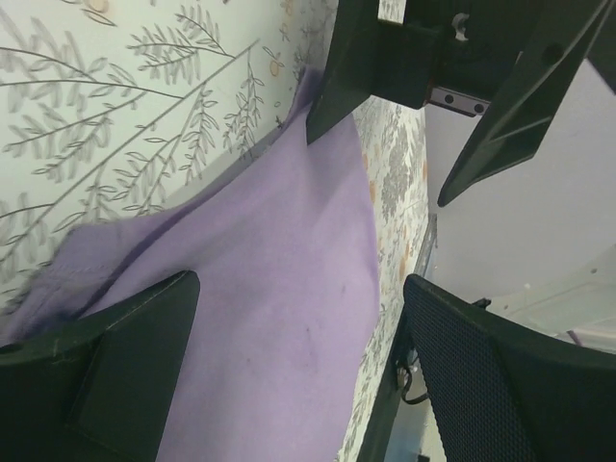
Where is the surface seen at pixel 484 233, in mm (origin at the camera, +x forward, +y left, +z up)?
(784, -385, 2)

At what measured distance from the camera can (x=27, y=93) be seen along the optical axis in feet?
0.33

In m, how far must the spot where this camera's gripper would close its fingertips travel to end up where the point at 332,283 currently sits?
0.12

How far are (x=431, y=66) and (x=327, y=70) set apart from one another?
0.221ft

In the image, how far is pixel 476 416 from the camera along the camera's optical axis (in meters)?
0.09

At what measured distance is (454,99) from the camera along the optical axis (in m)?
0.24

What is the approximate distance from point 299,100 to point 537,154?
0.59 metres

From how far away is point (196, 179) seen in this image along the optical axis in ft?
0.53

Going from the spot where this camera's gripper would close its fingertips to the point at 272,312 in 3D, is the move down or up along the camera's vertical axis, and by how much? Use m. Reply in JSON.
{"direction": "down", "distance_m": 0.023}

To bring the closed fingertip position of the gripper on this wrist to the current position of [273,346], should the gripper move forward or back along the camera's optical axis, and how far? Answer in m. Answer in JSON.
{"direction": "forward", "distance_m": 0.049}

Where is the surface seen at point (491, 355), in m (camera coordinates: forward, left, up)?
(0.079, -0.040, -0.026)

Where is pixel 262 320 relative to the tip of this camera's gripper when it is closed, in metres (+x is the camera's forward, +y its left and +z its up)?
(0.041, 0.018, -0.025)

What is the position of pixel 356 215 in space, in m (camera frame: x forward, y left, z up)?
(0.300, -0.045, 0.015)

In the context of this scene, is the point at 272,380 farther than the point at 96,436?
Yes

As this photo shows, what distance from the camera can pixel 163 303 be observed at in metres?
0.12

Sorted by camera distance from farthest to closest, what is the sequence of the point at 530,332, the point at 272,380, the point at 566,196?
the point at 566,196 → the point at 272,380 → the point at 530,332

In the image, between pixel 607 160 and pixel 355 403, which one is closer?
pixel 355 403

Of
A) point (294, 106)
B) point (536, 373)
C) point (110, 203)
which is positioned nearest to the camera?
point (536, 373)

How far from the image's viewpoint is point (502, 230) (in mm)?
764

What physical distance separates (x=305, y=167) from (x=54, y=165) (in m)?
0.14

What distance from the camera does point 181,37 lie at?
0.15 metres

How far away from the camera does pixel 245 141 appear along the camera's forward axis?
7.49 inches

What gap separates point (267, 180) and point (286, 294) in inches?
2.50

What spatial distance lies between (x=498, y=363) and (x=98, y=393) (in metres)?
0.08

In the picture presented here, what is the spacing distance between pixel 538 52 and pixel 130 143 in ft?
0.58

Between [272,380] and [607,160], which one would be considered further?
[607,160]

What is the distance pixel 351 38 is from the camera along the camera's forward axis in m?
0.22
